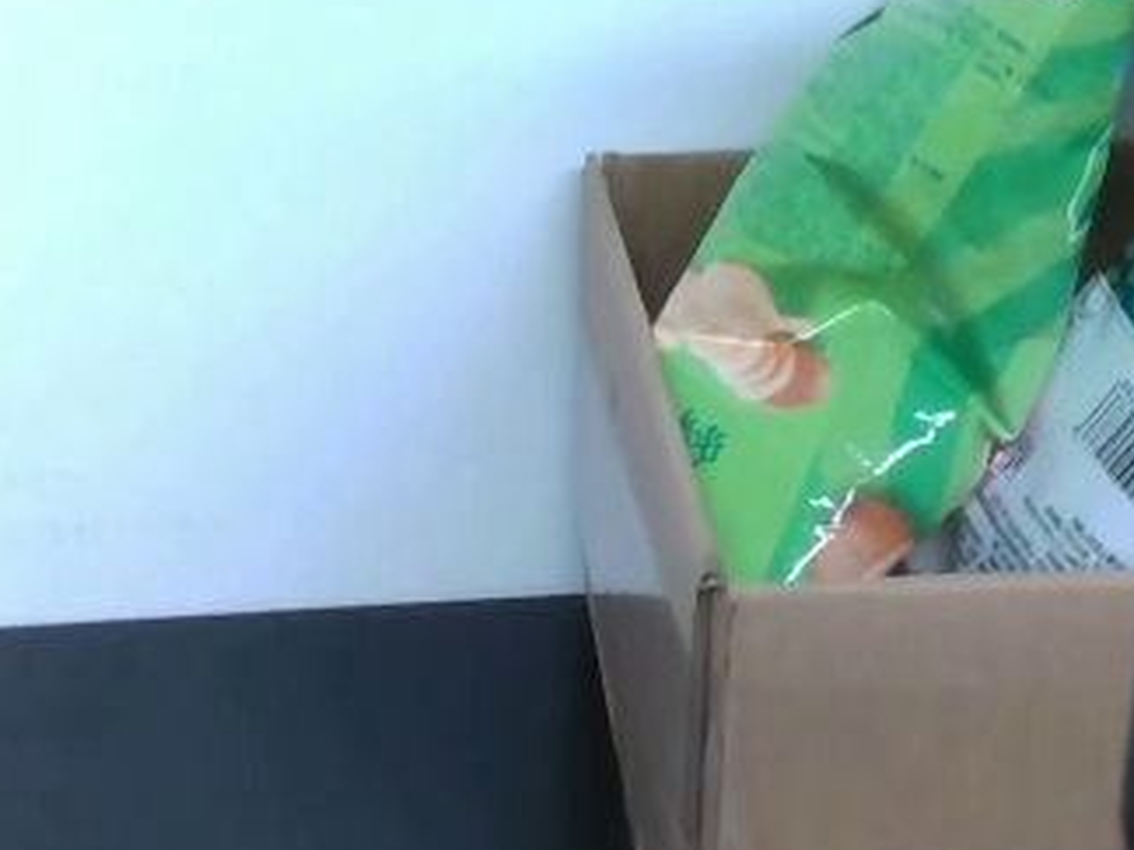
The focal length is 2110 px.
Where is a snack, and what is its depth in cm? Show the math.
Position in the image: (869, 302)
Edge pixels: (755, 158), (1060, 337)
Apparent span = √((1060 − 755)² + (337 − 158)²) = 354 px
Real span ≈ 8.1 cm
Distance = focal length × real span ÷ apparent span = 2110 × 8.1 ÷ 354 = 48.3 cm
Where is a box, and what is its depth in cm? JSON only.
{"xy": [869, 767], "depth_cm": 43.1}
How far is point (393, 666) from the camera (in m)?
0.639
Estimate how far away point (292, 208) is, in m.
0.593
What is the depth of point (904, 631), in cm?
41.6
